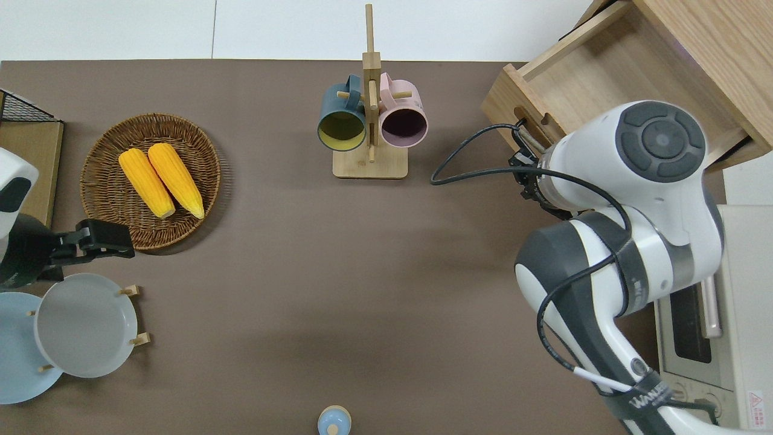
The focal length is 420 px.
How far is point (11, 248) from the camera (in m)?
0.364
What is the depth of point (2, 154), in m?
0.346
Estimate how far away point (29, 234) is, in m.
0.384
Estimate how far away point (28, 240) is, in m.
0.382
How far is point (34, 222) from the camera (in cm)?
40.0
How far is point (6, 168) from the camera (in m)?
0.342
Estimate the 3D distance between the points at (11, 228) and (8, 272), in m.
0.039
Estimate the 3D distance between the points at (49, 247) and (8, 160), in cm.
9.8
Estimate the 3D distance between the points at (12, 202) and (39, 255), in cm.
6.8
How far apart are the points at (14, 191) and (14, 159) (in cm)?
2.7
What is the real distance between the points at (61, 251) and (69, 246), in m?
0.008
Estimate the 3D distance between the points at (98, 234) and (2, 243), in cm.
8.7
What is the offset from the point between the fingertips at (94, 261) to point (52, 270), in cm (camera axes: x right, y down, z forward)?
-4.1, 1.0, -1.5
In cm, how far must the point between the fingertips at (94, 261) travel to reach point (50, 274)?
4.6
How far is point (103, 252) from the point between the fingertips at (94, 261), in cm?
7.4
